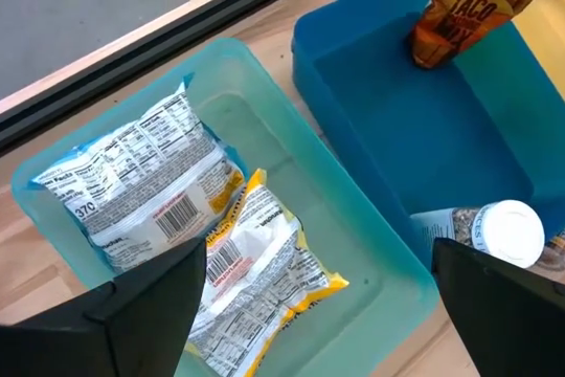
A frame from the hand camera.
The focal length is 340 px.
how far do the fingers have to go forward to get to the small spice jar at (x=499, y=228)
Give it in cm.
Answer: 10 centimetres in the pointing direction.
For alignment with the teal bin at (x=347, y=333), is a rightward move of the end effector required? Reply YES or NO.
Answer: YES.
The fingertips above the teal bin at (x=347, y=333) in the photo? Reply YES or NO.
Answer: YES.
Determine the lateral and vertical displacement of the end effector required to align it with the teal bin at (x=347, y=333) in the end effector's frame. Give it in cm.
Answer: The sideways and vertical offset from the gripper's axis to the teal bin at (x=347, y=333) is 4 centimetres to the right and 16 centimetres down.
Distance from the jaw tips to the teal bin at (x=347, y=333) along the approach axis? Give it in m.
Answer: It's 0.14 metres.
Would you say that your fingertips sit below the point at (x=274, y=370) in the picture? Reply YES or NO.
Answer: NO.
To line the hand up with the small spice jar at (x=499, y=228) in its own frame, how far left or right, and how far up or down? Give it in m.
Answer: You'd move 0.12 metres to the right and 0.04 metres down.
